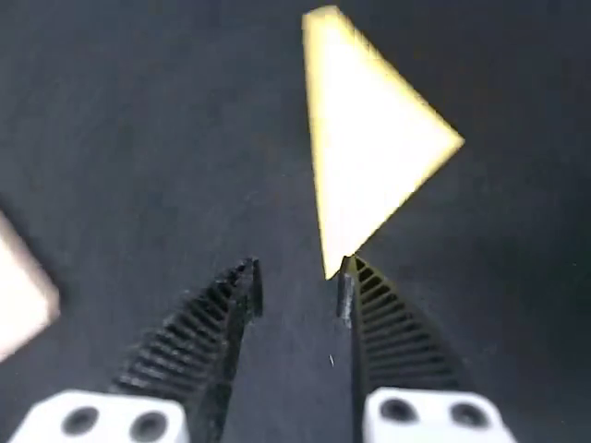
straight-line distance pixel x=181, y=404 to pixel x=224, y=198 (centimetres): 10
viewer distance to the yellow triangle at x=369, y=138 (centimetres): 16
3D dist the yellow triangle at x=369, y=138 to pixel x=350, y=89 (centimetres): 2
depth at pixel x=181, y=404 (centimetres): 8
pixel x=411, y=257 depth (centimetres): 17
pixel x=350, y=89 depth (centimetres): 15
